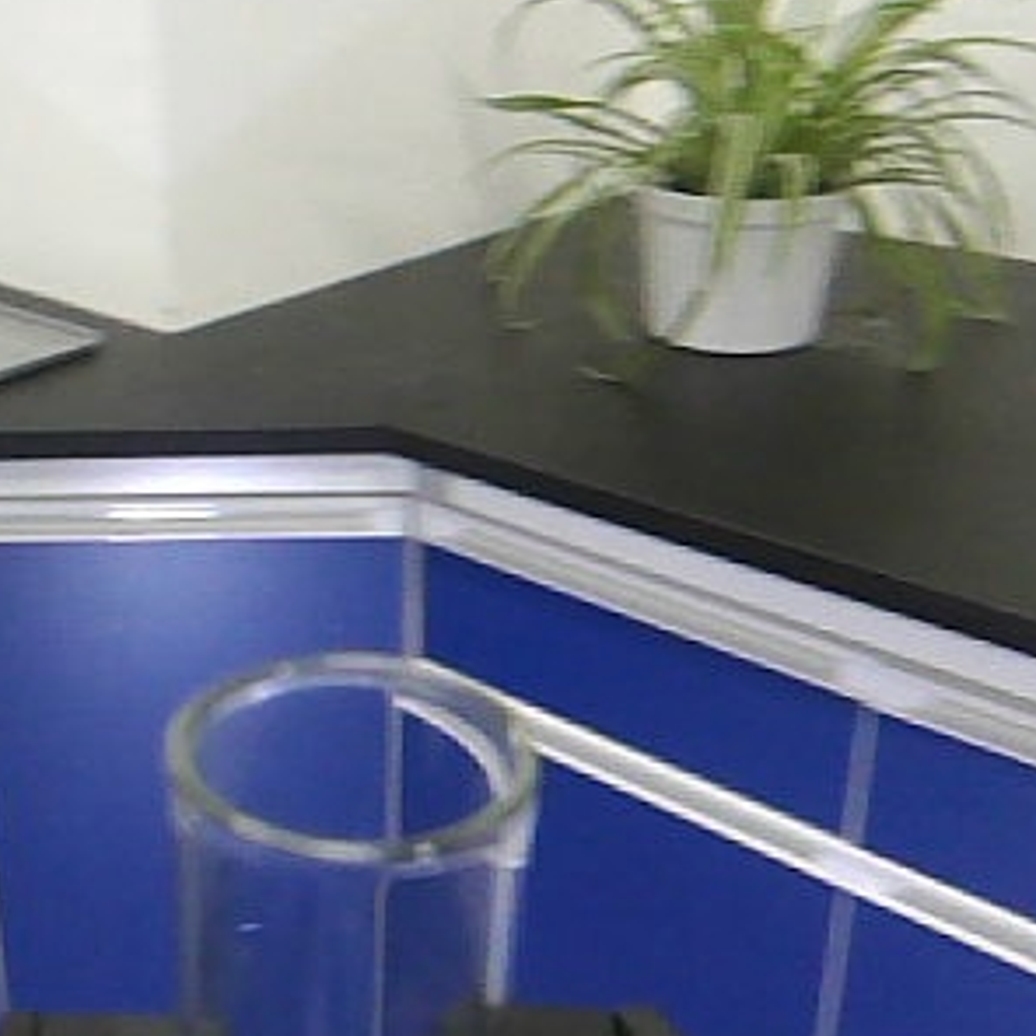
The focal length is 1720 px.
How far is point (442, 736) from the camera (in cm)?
9.6
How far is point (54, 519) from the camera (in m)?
1.343
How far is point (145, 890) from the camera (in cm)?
151.6
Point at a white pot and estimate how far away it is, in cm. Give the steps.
Position in the image: (764, 309)
Opposite edges: (646, 269), (831, 276)
Size in pixels = √((831 - 646)² + (276 - 269)²) = 185 px
Physical size ≈ 14.7 cm
Depth = focal length × physical size / size in pixels = 1720 × 14.7 / 185 = 136.7 cm
